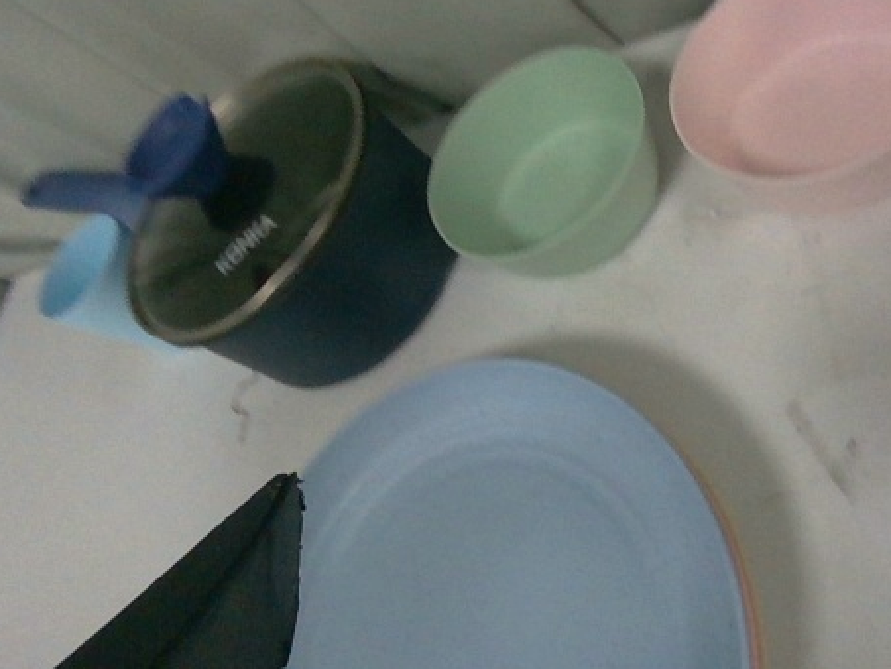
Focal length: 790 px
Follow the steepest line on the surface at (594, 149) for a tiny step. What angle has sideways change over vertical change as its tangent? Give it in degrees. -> around 84 deg
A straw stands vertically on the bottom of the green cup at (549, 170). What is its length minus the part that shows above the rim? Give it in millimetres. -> around 41 millimeters
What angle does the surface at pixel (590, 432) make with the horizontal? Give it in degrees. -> around 47 deg
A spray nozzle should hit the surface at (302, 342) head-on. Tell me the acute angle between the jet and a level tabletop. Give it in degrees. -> around 4 deg
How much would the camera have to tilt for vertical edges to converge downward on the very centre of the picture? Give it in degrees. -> around 45 deg
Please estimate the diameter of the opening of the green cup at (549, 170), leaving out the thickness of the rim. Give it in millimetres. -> around 111 millimeters
